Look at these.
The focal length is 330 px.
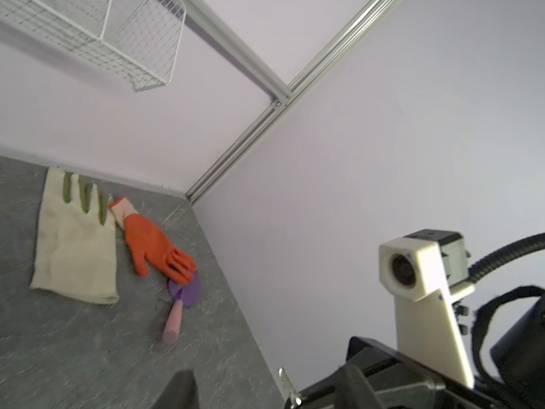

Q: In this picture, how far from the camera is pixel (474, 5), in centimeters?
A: 72.5
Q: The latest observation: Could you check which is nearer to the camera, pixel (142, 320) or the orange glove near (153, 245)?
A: pixel (142, 320)
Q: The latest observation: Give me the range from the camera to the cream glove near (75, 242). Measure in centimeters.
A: 53.9
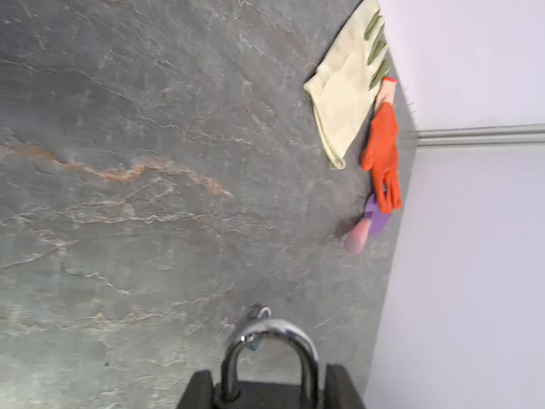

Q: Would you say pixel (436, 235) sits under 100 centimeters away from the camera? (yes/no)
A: yes
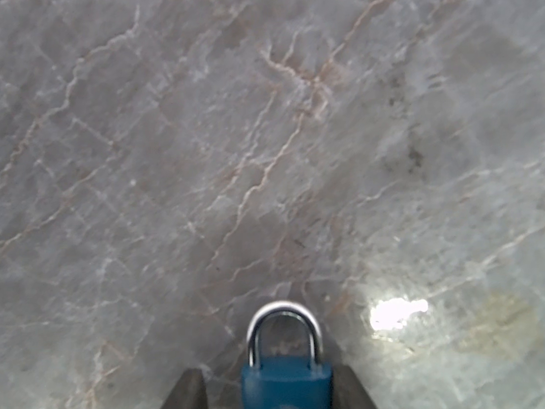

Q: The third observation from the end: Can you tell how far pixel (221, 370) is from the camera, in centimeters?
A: 63.7
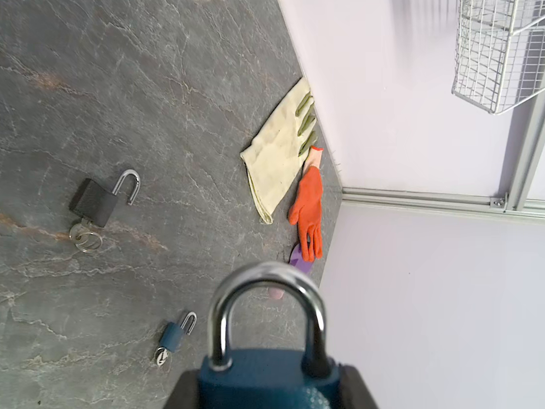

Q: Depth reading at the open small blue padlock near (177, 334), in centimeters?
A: 37.6
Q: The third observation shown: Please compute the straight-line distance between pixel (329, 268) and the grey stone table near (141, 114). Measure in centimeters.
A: 6.7
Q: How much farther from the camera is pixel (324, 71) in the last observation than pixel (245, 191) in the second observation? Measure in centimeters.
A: 32.4
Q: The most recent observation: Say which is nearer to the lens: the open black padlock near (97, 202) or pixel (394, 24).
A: open black padlock near (97, 202)
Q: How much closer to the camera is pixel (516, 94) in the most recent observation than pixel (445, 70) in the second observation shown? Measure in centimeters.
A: 8.8
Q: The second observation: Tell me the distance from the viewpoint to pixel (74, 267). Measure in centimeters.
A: 20.8
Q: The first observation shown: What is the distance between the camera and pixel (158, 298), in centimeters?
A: 62.3
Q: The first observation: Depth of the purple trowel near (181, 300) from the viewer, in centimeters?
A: 64.5
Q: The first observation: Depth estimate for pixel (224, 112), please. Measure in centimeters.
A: 82.7
